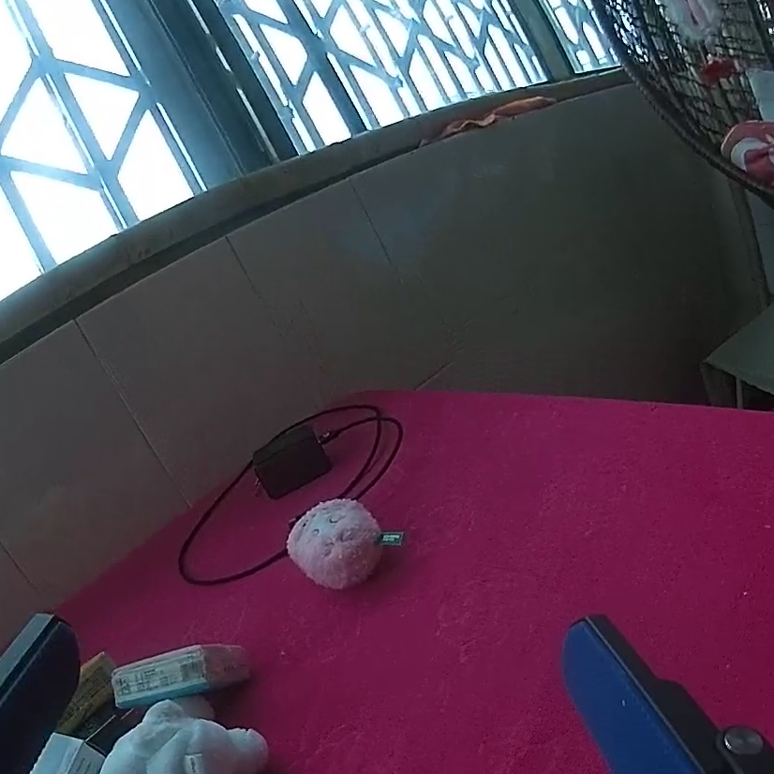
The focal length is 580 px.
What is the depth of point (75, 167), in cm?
73.9
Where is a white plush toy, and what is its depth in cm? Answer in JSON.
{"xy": [174, 767], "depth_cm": 24.1}
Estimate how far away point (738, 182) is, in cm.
64.0
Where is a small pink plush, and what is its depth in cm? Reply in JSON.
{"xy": [335, 540], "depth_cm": 37.2}
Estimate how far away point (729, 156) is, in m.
0.652
